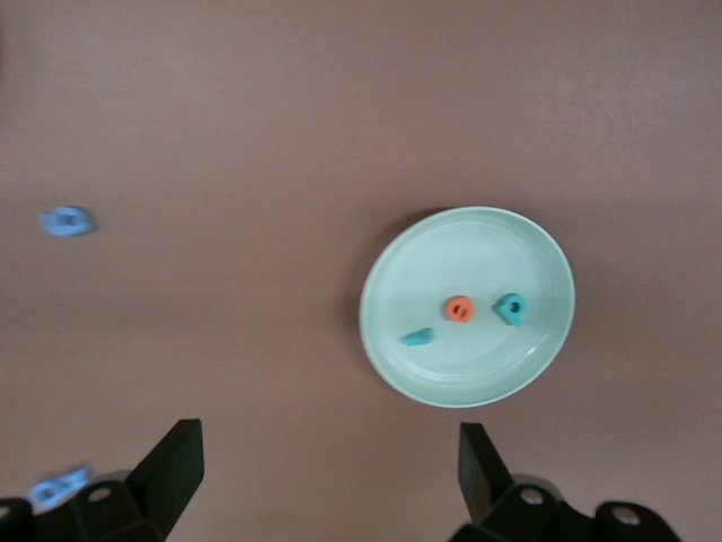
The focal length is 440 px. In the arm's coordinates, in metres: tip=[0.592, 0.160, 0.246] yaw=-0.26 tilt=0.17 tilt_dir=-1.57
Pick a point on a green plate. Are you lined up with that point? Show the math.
Green plate: pixel (473, 243)
Going straight down, the gripper lands at: (337, 263)
Gap right in the image ~ 0.125 m
Gap up in the image ~ 0.018 m
Image right, in the arm's axes = (cos(yaw), sin(yaw)) = (cos(-0.26), sin(-0.26)) = (0.966, -0.257)
Image up, in the arm's axes = (-sin(yaw), cos(yaw)) = (0.257, 0.966)
Move = gap right * image right + gap up * image up = 0.125 * (0.966, -0.257) + 0.018 * (0.257, 0.966) = (0.125, -0.015) m
Goal = tip + move = (0.592, 0.160) + (0.125, -0.015) = (0.717, 0.145) m
Length of the move = sqrt(0.125**2 + (-0.015)**2) = 0.126 m
Lined up (within 0.02 m)? 0.126 >= 0.02, so no
